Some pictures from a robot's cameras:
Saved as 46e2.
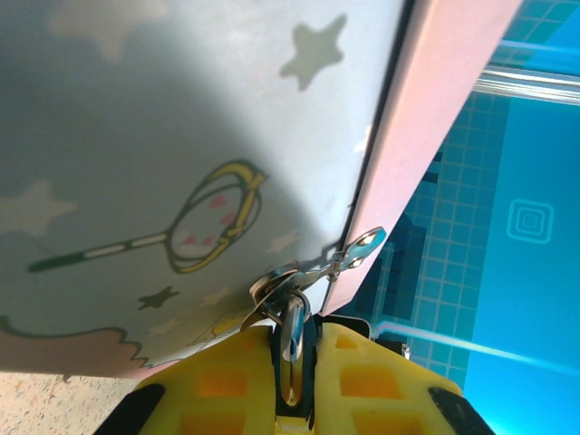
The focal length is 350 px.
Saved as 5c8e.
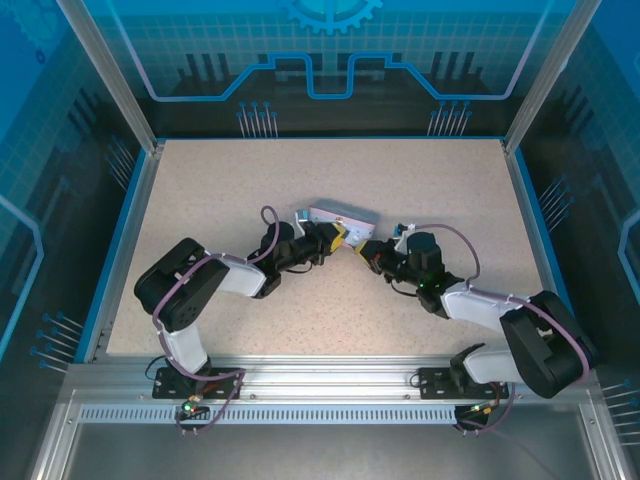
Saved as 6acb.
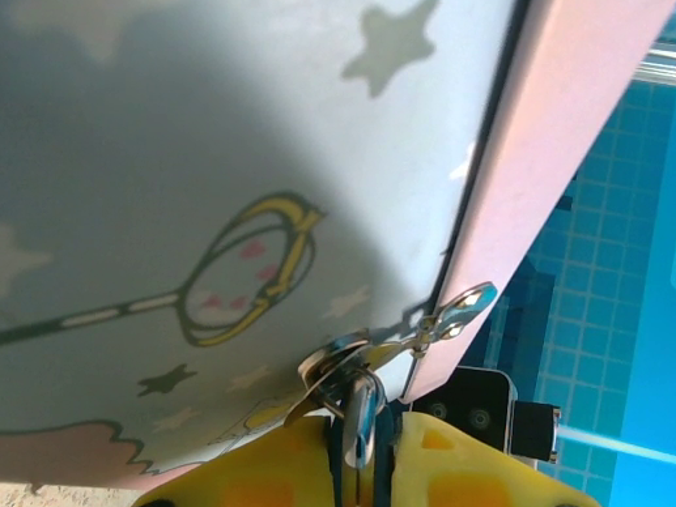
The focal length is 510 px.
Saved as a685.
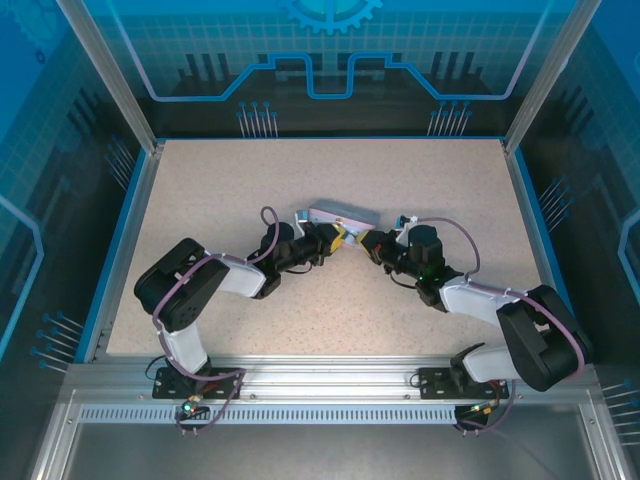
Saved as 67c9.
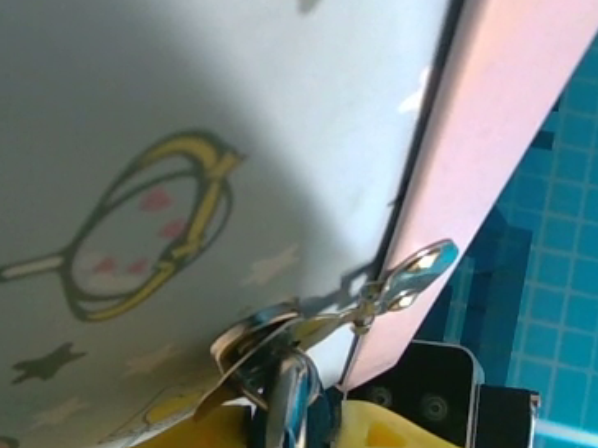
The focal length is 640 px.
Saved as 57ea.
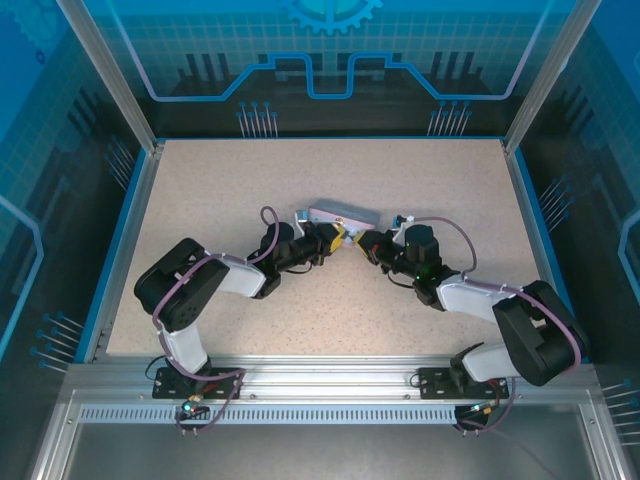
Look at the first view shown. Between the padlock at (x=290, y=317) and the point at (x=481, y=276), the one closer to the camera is the padlock at (x=290, y=317).
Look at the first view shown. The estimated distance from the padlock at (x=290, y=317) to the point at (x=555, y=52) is 0.757m.
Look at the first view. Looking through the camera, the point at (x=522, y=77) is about 0.653m away.
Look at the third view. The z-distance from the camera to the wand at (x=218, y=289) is 0.048m.
